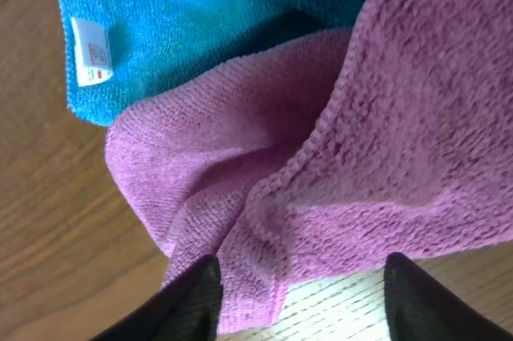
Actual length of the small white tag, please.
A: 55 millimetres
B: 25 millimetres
B
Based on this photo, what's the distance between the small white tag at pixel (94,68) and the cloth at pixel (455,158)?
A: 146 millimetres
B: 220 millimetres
A
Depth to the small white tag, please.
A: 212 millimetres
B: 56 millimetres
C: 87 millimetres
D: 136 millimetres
D
